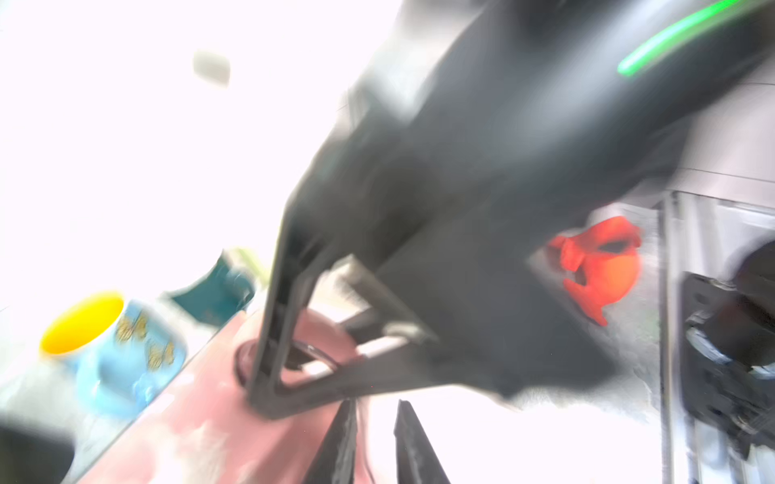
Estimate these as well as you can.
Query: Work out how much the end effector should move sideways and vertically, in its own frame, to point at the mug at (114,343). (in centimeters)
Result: Left 27 cm and down 11 cm
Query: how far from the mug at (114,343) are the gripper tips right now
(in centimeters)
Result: Roughly 33 cm
